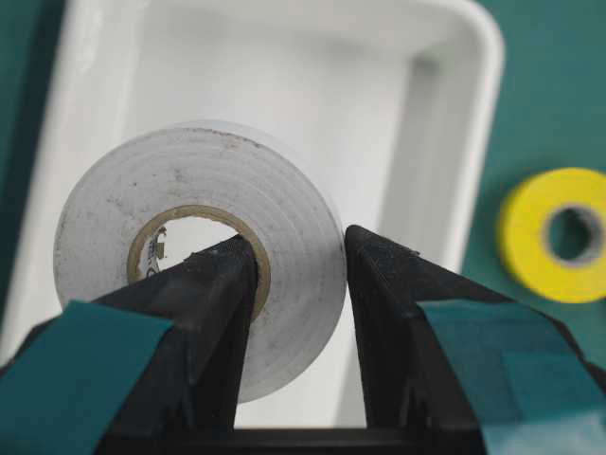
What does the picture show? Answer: A black gripper with teal patches is at a roll of clear or whitish tape over a white tray, with a smaller yellow roll off to the right on a green surface.
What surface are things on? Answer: A dark green surface
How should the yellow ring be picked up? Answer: Grip it by its outer sides
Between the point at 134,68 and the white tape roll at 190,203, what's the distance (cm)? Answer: 23.2
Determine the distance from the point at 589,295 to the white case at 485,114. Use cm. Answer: 11.8
